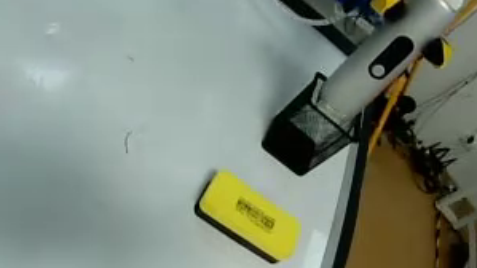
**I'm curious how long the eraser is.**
Estimated 11.6 centimeters.

